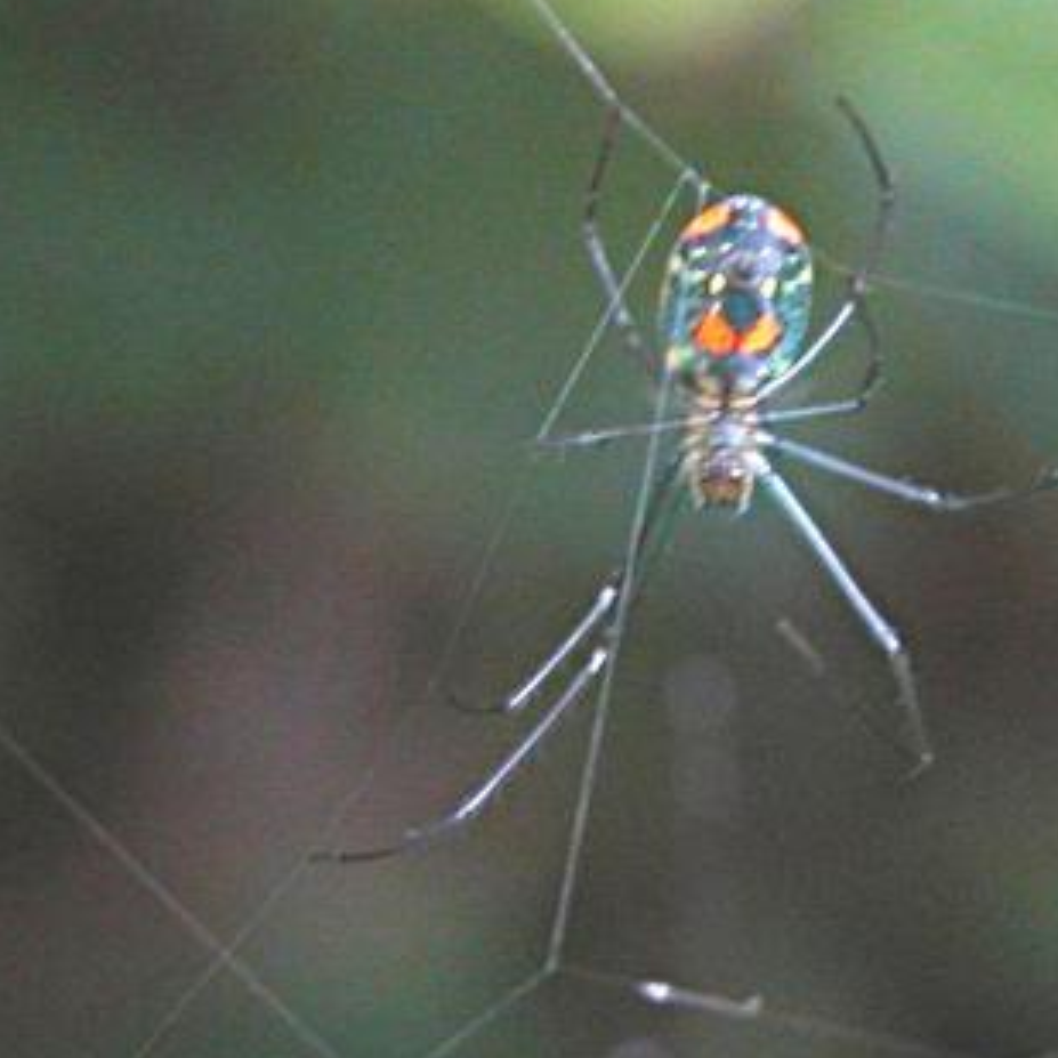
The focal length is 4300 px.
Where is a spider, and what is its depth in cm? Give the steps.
Location: (734, 439)
Edges: (385, 857), (885, 166)
Apparent size = √((885 - 385)² + (857 - 166)²) = 853 px
Actual size ≈ 1.7 cm
Depth = focal length × actual size / apparent size = 4300 × 1.7 / 853 = 8.6 cm
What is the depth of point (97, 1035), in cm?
8.5
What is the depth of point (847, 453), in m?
0.09
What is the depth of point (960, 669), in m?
0.09
